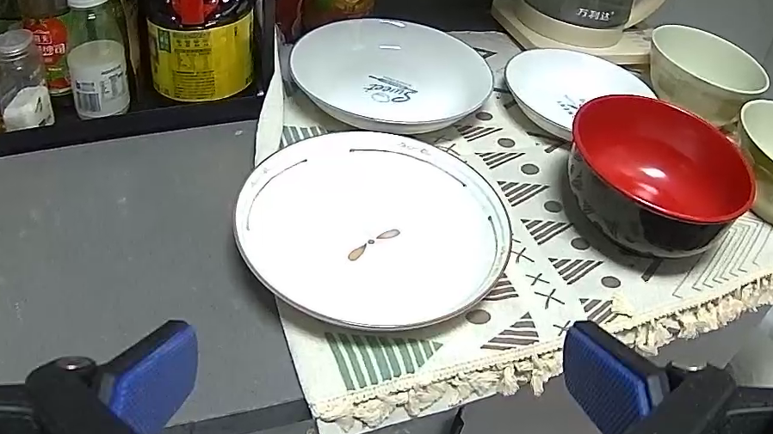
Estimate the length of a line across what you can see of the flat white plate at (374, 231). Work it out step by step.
True size ≈ 20.2 cm
Edges: (235, 205), (506, 261)
Size in pixels = √((506 − 235)² + (261 − 205)²) = 277 px
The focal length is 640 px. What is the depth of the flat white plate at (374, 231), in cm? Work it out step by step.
Distance from the camera = focal length × true size / size in pixels = 640 × 20.2 / 277 = 46.7 cm
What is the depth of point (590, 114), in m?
0.54
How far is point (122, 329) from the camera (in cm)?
40.9
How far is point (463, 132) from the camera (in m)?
0.62
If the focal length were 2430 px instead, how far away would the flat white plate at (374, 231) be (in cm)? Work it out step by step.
Distance from the camera = focal length × true size / size in pixels = 2430 × 20.2 / 277 = 177.2 cm
